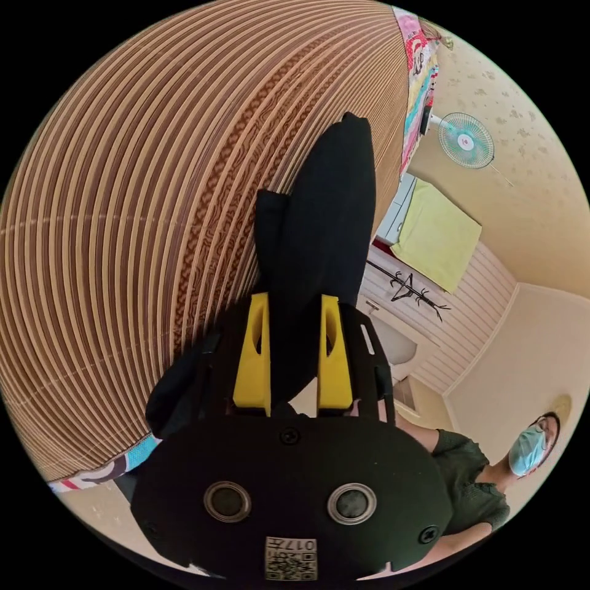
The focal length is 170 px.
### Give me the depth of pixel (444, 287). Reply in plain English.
1.60 m or so.

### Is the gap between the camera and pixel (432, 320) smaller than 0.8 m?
No

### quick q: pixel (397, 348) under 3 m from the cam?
Yes

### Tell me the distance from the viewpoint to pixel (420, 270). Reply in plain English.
The camera is 1.67 m from pixel (420, 270).

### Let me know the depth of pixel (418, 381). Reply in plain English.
2.10 m, roughly.

